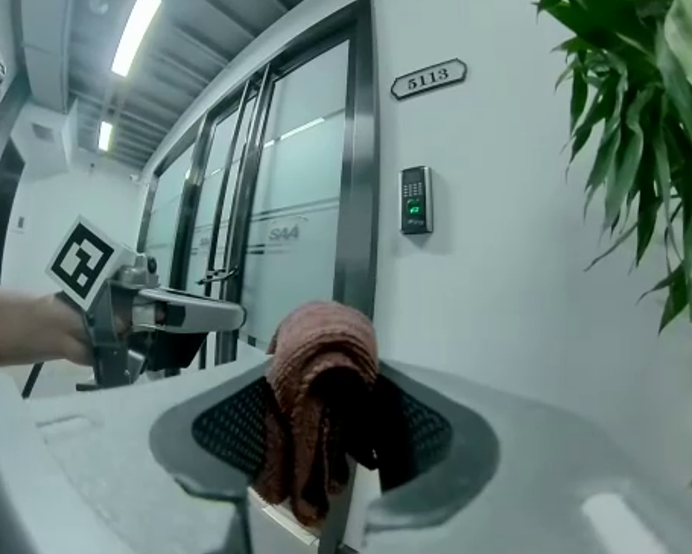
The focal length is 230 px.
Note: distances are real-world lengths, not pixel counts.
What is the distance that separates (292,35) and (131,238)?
425.3cm

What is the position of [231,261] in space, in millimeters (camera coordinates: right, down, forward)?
(-565, -69, 1060)

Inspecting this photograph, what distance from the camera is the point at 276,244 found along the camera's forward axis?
100.2 cm

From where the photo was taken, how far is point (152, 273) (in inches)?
8.14

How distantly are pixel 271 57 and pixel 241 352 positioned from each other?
6.222 feet

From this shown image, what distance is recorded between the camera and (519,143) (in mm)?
461

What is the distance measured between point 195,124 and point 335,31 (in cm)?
195.5

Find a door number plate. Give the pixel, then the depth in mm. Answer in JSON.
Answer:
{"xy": [426, 76], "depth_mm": 590}

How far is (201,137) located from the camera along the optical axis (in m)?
1.606

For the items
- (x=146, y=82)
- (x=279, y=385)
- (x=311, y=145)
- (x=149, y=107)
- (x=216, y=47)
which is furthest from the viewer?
(x=149, y=107)

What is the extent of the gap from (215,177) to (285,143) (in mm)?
797

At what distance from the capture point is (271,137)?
3.667ft

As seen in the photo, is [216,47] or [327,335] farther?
[216,47]

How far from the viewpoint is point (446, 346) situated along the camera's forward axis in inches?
21.76

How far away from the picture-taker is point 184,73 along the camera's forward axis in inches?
67.39

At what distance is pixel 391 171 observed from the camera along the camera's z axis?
2.163 ft

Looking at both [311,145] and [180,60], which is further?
[180,60]

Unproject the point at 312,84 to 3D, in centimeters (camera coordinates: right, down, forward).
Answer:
(-16.7, -103.9, 98.0)

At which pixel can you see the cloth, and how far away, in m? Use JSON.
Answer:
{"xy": [318, 393], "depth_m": 0.077}
